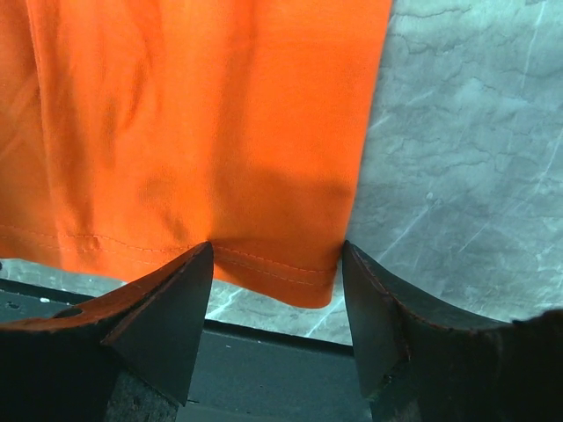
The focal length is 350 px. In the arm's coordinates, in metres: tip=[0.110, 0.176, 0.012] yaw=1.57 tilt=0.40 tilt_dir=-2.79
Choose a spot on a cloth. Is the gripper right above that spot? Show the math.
Cloth: at (169, 125)
Going straight down, the gripper lands at: (276, 252)
Offset right in the picture ≈ -0.039 m
Offset up in the picture ≈ 0.054 m
Picture right, in the arm's axes = (cos(yaw), sin(yaw)) = (cos(1.57), sin(1.57)) = (0.001, 1.000)
Picture up, in the arm's axes = (-sin(yaw), cos(yaw)) = (-1.000, 0.001)
Move = offset right × picture right + offset up × picture up = -0.039 × (0.001, 1.000) + 0.054 × (-1.000, 0.001) = (-0.054, -0.039) m
Goal = tip + move = (0.110, 0.176) + (-0.054, -0.039) = (0.056, 0.137) m
Distance to move = √((-0.054)² + (-0.039)²) = 0.067 m
Lined up (within 0.02 m)? 0.067 ≥ 0.02, so no
